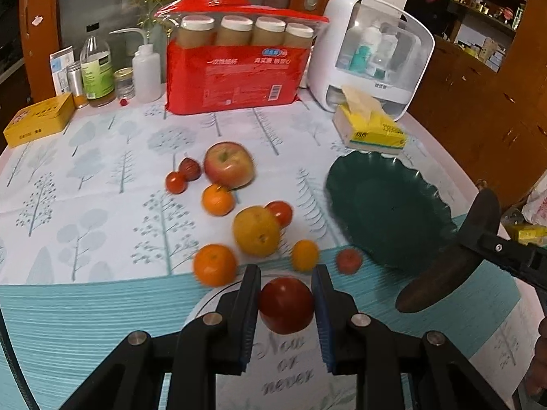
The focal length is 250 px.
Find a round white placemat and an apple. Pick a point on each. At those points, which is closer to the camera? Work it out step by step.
Round white placemat: at (283, 381), depth: about 20.2 cm
Apple: at (228, 164), depth: about 30.2 cm
Comparison: 20.2 < 30.2
Closer to the camera: round white placemat
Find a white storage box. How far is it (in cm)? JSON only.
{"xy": [371, 55], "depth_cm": 49.4}
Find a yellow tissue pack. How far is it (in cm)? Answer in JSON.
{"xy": [369, 129], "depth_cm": 43.9}
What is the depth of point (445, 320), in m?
0.270
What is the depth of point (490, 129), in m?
1.251
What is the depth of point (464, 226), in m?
0.160
